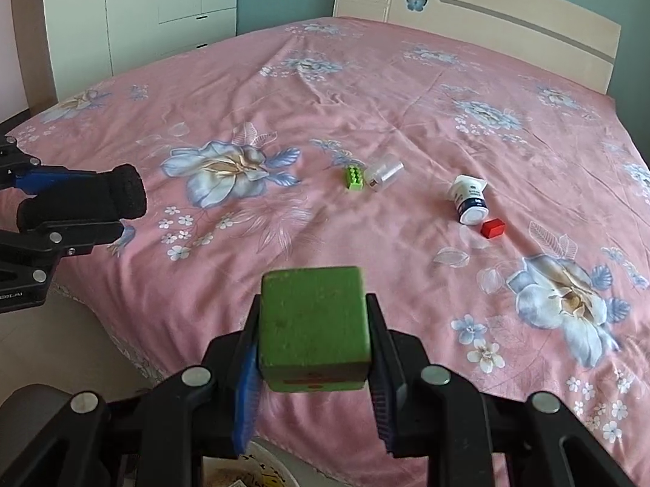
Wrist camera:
To end up at the cream headboard at (464, 4), does the green block at (316, 346) have to move farther from the camera or closer to it? -> Farther.
At a 0.04 m opening, is the green block at (316, 346) too wide for the gripper fingers? -> No.
Taking the green block at (316, 346) as the fixed target, in which direction, right or left, must the cream headboard at (464, 4) travel within the frame? -> Left.
